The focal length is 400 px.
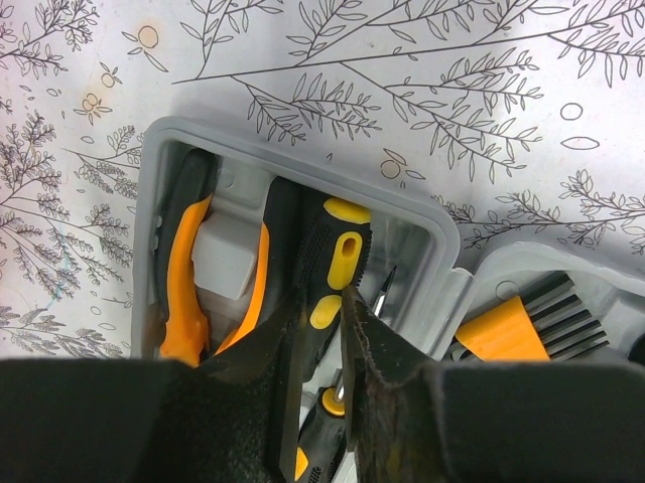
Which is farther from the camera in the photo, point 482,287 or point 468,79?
point 482,287

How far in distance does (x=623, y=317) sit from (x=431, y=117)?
107 millimetres

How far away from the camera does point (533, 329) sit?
0.489 ft

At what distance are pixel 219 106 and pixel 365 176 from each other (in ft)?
0.211

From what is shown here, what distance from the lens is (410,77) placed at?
0.445 feet

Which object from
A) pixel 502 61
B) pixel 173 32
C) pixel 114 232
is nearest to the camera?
pixel 502 61

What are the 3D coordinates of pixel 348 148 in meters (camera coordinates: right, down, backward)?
(0.008, -0.037, -0.150)

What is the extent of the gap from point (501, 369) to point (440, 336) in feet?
0.441

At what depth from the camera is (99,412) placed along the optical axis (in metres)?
0.032

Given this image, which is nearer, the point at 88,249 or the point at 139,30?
the point at 139,30

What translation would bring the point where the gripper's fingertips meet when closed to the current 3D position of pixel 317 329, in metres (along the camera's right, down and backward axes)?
(-0.002, 0.014, -0.005)

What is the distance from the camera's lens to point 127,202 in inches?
7.31

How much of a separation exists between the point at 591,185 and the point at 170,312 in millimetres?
173

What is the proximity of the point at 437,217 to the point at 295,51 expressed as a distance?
7.8 centimetres

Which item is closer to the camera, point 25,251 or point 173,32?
point 173,32

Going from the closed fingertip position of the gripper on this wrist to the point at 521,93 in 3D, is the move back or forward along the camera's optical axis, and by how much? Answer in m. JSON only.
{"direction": "back", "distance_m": 0.020}

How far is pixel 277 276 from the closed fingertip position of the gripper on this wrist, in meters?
0.019

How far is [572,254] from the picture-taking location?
0.146m

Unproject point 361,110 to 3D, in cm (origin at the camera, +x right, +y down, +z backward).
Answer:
(1.3, -5.0, -14.4)

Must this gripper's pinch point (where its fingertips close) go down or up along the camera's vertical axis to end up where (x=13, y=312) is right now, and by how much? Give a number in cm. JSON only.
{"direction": "down", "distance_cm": 2.2}

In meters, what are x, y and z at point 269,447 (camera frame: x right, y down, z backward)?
(-0.009, 0.033, -0.064)

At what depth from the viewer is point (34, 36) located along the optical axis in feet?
0.536

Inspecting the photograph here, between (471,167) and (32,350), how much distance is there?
0.282 metres

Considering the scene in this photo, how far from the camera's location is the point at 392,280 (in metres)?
0.161

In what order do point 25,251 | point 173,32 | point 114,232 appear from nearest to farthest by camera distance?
point 173,32 → point 114,232 → point 25,251

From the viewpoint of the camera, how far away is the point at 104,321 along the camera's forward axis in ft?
0.732

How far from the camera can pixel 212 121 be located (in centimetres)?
15.9
